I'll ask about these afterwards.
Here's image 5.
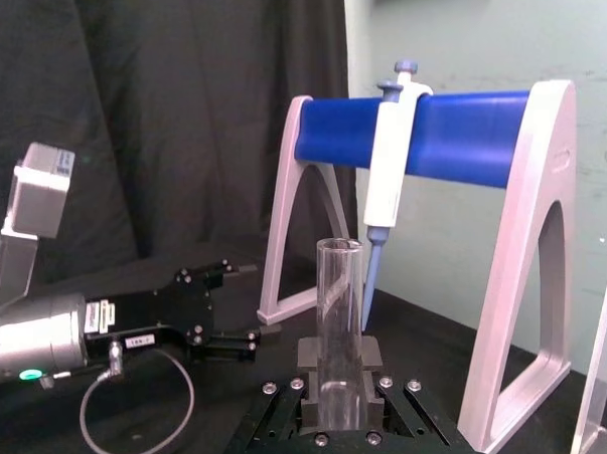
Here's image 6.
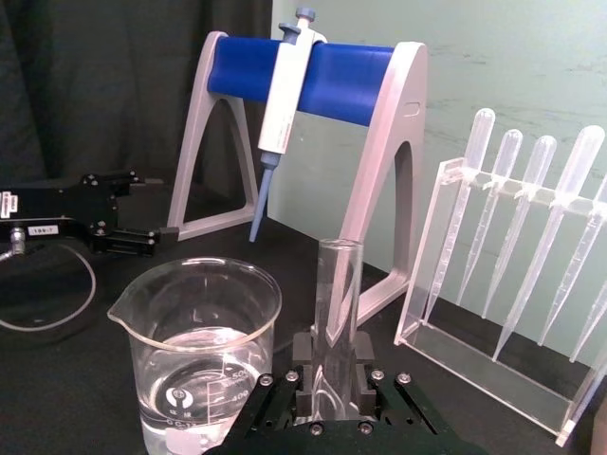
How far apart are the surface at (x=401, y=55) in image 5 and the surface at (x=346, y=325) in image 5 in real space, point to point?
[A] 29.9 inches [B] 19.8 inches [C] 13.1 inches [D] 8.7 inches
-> A
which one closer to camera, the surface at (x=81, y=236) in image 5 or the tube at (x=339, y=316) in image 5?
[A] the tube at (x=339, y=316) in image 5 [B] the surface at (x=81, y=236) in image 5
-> A
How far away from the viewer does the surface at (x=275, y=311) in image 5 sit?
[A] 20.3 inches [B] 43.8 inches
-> A
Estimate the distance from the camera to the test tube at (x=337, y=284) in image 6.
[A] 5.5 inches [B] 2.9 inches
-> A
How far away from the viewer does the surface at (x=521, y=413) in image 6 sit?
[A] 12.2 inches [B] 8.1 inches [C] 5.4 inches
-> A
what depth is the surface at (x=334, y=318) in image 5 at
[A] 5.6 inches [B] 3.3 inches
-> A
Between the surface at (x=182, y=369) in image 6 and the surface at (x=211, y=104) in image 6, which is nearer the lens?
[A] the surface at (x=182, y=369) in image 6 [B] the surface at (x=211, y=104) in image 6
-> A
